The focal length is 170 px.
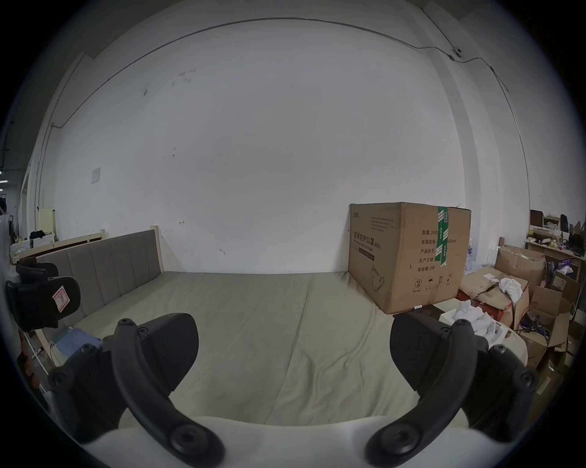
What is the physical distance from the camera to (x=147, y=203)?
1107 mm

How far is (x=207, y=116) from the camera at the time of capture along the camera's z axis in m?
1.039

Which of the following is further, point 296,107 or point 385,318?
point 296,107

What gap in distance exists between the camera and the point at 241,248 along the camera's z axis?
1202mm

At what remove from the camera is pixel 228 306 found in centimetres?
76.0

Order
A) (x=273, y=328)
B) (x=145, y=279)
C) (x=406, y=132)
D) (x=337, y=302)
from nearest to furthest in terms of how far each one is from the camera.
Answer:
(x=273, y=328) < (x=337, y=302) < (x=145, y=279) < (x=406, y=132)

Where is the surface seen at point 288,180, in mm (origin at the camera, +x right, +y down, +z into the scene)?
(-32, -369, 1148)

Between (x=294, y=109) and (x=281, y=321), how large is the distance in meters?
1.346

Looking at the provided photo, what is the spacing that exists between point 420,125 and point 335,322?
5.593ft

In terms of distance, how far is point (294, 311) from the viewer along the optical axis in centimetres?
72.8

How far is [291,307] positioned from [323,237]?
599 mm

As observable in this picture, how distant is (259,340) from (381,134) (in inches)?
59.93

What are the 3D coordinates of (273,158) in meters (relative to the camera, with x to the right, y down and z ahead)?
(-0.136, -0.527, 1.120)

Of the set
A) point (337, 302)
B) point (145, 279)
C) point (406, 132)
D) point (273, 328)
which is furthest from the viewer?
point (406, 132)

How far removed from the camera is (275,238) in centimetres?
120.3

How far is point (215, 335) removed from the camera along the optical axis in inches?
21.19

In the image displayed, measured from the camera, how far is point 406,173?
3.762ft

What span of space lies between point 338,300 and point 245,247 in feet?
2.382

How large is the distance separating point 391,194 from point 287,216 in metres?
0.818

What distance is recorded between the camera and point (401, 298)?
25.34 inches

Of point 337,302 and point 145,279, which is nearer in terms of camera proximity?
point 337,302

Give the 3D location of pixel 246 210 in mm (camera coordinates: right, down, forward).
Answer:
(-324, -167, 1166)
